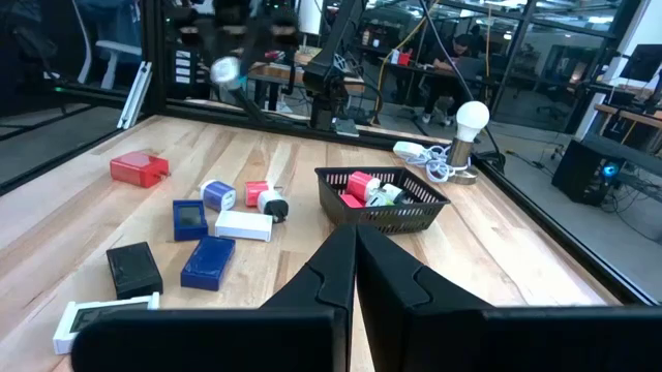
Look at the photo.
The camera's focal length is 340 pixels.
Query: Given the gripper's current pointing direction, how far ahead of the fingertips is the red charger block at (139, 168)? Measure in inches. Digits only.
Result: 12.7
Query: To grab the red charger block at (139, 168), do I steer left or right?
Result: left
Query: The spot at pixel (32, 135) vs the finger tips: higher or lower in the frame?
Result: Higher
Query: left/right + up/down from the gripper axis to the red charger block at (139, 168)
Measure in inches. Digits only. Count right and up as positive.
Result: -10.3, -3.0
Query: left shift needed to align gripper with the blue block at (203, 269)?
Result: Yes
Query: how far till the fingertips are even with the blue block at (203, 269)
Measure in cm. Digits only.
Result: 16.4
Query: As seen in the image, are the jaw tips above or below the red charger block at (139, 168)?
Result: Below
